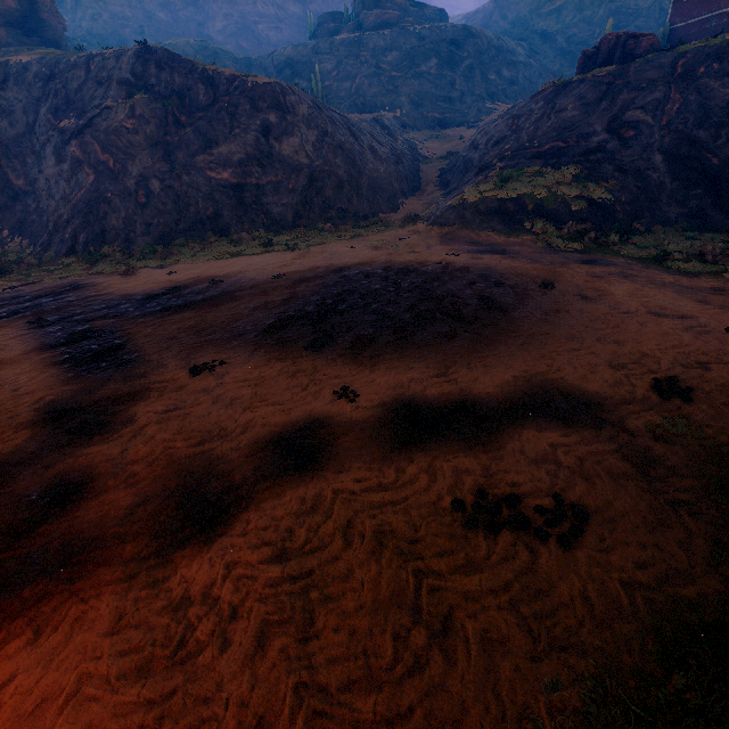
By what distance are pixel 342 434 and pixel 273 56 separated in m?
70.8

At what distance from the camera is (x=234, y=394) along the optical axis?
7.19 meters

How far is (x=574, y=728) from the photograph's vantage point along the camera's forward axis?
2707mm

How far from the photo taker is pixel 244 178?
24438 mm

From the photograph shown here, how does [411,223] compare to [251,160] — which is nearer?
[411,223]

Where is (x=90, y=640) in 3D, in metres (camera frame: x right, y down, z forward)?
(-2.62, 2.64, 3.48)

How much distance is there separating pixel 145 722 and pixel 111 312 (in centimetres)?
1256

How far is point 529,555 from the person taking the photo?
3826 mm

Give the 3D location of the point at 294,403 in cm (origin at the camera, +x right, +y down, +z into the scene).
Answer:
(-128, 72, 665)

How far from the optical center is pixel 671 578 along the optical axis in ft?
11.8

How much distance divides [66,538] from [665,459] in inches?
307

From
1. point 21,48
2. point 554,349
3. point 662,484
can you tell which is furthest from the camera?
point 21,48

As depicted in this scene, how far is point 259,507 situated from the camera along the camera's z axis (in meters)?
4.52

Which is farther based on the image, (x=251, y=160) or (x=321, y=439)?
(x=251, y=160)

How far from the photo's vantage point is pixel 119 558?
13.9ft

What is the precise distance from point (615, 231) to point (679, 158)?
5.88m

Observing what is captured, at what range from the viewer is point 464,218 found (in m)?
19.6

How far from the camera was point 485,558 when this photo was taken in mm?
3824

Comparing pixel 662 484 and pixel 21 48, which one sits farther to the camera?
pixel 21 48

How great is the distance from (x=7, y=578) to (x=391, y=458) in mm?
4679

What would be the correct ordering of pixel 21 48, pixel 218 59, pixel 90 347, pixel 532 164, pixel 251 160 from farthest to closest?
pixel 218 59
pixel 21 48
pixel 251 160
pixel 532 164
pixel 90 347

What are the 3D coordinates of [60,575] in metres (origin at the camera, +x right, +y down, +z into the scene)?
(-3.41, 2.38, 4.10)

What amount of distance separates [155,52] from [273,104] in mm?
10899
